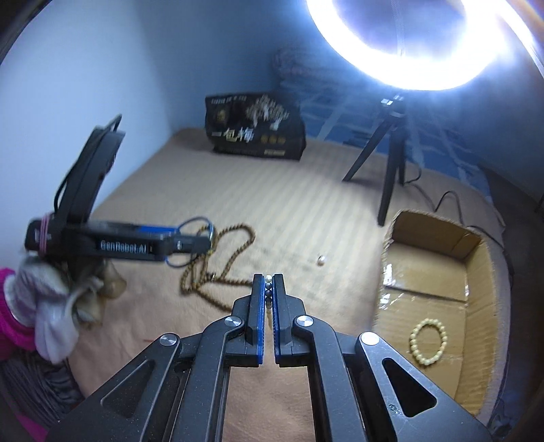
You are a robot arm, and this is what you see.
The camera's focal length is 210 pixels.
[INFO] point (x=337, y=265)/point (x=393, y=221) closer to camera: point (x=393, y=221)
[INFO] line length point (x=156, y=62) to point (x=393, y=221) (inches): 29
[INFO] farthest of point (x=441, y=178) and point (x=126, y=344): point (x=441, y=178)
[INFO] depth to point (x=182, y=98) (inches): 23
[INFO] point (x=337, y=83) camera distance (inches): 32
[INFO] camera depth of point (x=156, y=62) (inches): 17
